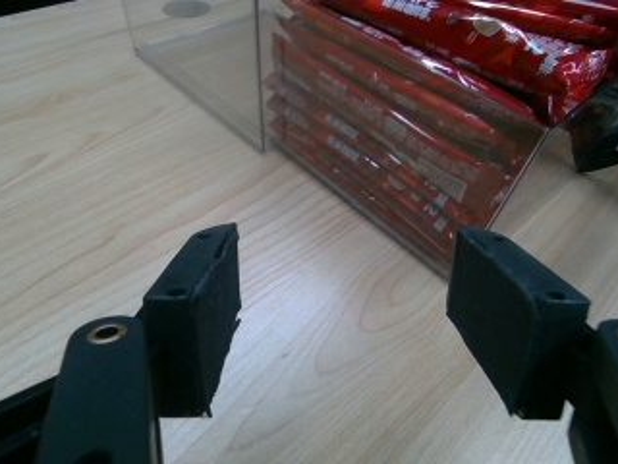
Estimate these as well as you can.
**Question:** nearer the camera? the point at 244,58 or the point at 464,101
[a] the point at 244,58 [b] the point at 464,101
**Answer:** b

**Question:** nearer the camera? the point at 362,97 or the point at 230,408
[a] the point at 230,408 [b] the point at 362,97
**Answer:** a

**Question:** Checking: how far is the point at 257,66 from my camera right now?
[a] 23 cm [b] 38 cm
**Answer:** a

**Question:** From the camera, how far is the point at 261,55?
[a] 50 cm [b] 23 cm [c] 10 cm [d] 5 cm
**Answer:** b

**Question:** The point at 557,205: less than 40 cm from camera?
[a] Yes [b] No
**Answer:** a

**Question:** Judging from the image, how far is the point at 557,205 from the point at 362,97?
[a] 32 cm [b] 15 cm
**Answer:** b

